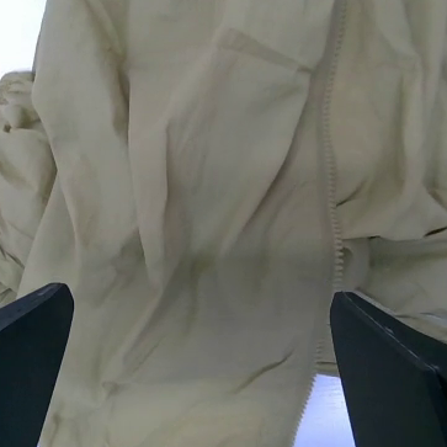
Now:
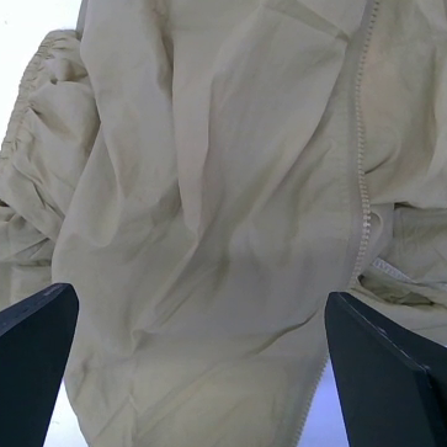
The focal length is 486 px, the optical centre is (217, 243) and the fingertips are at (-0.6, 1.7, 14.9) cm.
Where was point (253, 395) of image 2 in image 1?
[235, 435]
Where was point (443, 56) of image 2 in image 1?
[411, 81]
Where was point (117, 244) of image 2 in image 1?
[81, 293]
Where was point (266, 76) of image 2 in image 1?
[226, 115]
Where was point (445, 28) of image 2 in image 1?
[410, 54]
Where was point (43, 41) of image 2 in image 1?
out of view
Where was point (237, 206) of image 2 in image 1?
[203, 248]
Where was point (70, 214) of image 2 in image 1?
[30, 265]
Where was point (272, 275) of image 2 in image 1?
[245, 315]
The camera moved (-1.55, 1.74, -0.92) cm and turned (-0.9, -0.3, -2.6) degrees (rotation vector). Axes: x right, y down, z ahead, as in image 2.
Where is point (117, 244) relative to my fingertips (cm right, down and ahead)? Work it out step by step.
Match in image 1: (81, 293)
Lens distortion: small
With the camera's turn undone = (81, 293) rotated by (0.9, 0.3, 2.6) degrees = (82, 279)
Shift in x = 82 - 117 = -35 px
Pixels from centre = 82 - 217 = -135 px
Depth = (focal length * move right - pixels from centre * move ahead) / shift = (486 * (-1.55) - (-135) * (-0.92)) / (-35) = (-753.3 - 124.2) / (-35) = -877.5 / (-35) = 25.1 cm
Right of the camera = (x - centre x) * depth / focal length = (117 - 217) * 25.1 / 486 = -5.2 cm
Down from the camera = (y - centre y) * depth / focal length = (244 - 243) * 25.1 / 486 = 0.1 cm
Offset = (right, down, depth) - fingertips = (-5.2, 0.1, 25.1) - (-0.6, 1.7, 14.9) = (-4.6, -1.6, 10.2) cm
Between the fingers? no
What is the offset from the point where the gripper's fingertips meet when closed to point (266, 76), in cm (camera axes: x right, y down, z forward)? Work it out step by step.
Match in image 1: (226, 115)
Lens distortion: small
With the camera's turn undone = (226, 115) rotated by (0.9, 0.3, 2.6) degrees = (235, 107)
Shift in x = 235 - 266 = -31 px
Pixels from centre = 235 - 217 = 18 px
Depth = (focal length * move right - pixels from centre * move ahead) / shift = (486 * (-1.55) - 18 * (-0.92)) / (-31) = (-753.3 - (-16.56)) / (-31) = -736.74 / (-31) = 23.8 cm
Right of the camera = (x - centre x) * depth / focal length = (266 - 217) * 23.8 / 486 = 2.4 cm
Down from the camera = (y - centre y) * depth / focal length = (76 - 243) * 23.8 / 486 = -8.2 cm
Offset = (right, down, depth) - fingertips = (2.4, -8.2, 23.8) - (-0.6, 1.7, 14.9) = (3.0, -9.9, 8.9) cm
Between the fingers? no
